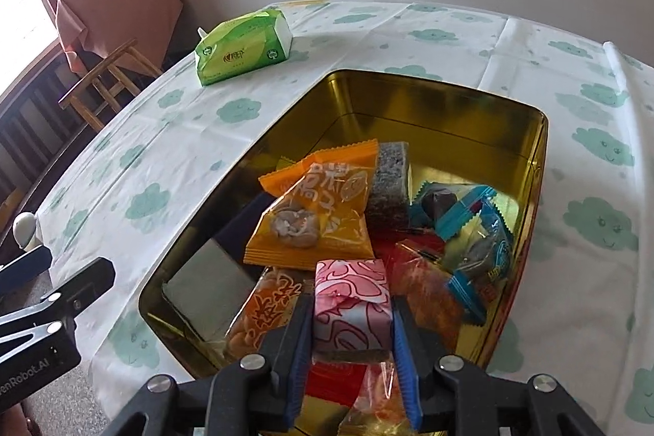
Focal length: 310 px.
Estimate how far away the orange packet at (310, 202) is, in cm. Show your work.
True size ≈ 6.1 cm
Endpoints: (307, 269), (313, 153)
Size in pixels = √((313 − 307)² + (269 − 153)²) = 116 px
Distance from the camera = focal length × true size ÷ size in pixels = 310 × 6.1 ÷ 116 = 16.3 cm
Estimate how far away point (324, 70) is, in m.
0.343
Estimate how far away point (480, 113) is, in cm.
20.5
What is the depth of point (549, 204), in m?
0.190
